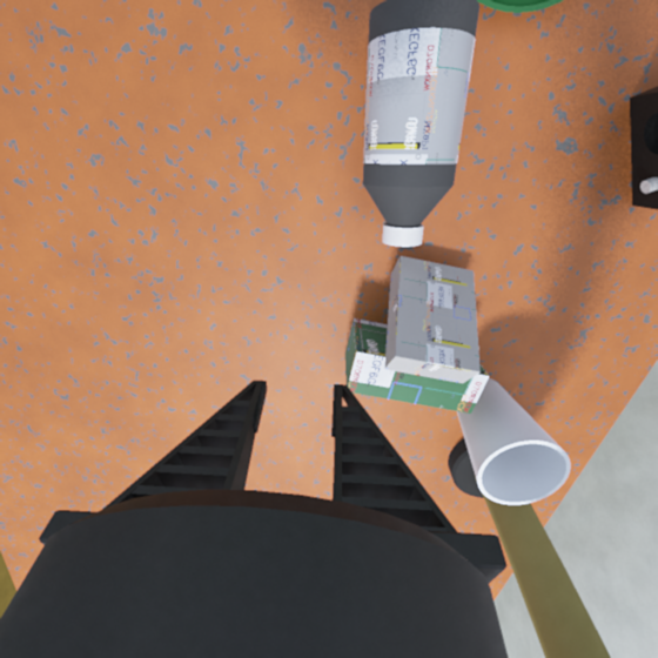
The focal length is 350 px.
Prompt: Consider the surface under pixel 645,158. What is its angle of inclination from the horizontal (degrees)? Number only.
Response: 90

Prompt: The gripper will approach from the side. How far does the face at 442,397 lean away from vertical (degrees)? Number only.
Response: 90

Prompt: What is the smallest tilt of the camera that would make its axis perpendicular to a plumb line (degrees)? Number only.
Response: 64

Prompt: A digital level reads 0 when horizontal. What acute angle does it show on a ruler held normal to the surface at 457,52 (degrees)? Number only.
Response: 59

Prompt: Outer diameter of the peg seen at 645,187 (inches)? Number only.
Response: 0.4

